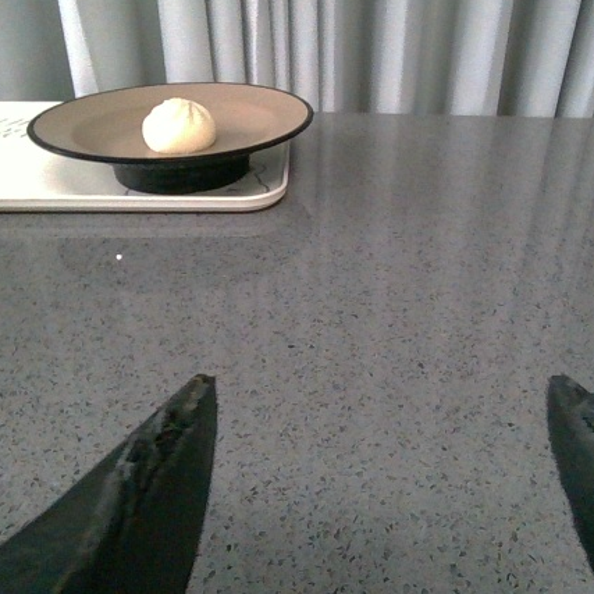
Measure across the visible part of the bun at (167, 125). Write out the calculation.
True size ≈ 5.7 cm
Edges: (142, 125), (214, 125)
Apparent size = 214 - 142 = 72 px
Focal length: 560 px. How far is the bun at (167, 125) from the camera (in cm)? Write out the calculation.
Distance = focal length × true size / apparent size = 560 × 5.7 / 72 = 44.3 cm
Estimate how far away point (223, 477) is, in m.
0.212
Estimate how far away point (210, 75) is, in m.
0.660
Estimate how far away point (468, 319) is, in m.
0.306
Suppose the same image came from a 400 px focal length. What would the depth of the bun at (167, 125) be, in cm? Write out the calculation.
Distance = focal length × true size / apparent size = 400 × 5.7 / 72 = 31.7 cm
